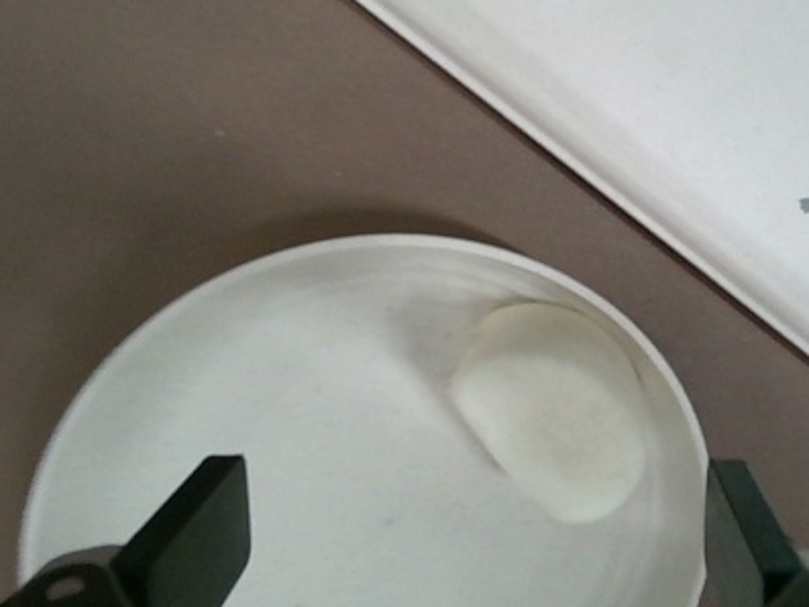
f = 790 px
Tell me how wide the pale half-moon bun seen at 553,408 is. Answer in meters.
0.064 m.
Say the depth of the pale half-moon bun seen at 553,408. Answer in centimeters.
21.7 cm.
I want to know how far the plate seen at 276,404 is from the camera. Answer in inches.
9.2 in.
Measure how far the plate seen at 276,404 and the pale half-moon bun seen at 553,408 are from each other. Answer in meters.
0.084 m.
